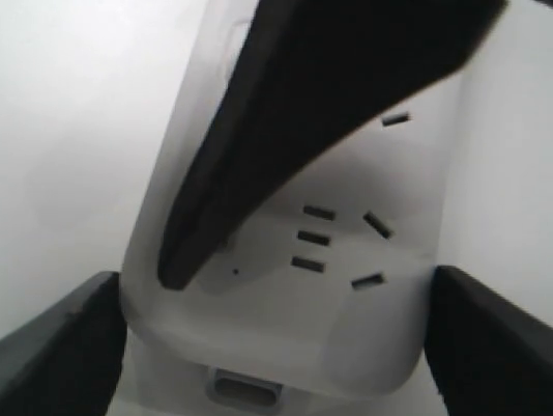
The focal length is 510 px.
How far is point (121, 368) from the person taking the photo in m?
0.076

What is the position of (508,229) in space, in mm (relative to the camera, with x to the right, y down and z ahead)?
(69, 6, 153)

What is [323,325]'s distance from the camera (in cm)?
10.6

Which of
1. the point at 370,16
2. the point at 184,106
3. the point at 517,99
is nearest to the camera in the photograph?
the point at 370,16

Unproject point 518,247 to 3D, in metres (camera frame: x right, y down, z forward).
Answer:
(0.071, 0.011, 0.151)

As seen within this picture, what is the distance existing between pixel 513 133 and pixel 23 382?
0.486 ft

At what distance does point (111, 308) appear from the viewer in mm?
110

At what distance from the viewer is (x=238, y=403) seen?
0.126 meters

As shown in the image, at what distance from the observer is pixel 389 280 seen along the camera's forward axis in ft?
0.361

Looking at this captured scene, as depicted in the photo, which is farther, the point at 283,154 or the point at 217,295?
the point at 217,295

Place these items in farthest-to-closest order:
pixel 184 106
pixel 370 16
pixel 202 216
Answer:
1. pixel 184 106
2. pixel 202 216
3. pixel 370 16

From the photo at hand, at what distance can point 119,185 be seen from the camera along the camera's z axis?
146mm

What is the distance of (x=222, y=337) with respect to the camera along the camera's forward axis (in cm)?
10.4

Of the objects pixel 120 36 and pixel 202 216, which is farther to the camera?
pixel 120 36

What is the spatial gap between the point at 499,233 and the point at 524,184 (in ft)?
0.060

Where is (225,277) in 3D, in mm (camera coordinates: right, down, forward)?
(-11, 15, 107)

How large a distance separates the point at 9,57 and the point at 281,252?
107mm

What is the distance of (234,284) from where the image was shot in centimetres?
10.7

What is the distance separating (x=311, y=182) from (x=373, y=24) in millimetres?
56

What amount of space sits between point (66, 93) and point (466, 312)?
12.4 cm

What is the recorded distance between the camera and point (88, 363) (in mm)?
99

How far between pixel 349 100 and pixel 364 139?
0.168 ft
